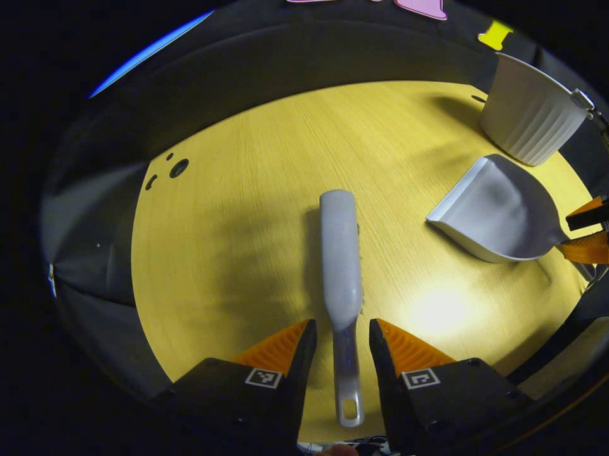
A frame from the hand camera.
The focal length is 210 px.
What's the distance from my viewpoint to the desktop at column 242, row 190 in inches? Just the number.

10.6

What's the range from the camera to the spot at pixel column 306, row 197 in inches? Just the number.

9.6

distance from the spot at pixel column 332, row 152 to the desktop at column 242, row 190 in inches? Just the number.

5.4

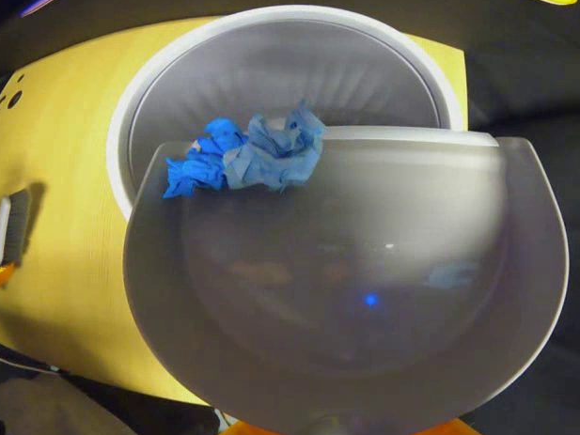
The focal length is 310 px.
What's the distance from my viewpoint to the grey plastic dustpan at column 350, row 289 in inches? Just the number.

5.9

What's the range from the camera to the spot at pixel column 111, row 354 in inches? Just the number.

14.7

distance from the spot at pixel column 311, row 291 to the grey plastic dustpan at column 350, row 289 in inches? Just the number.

0.8

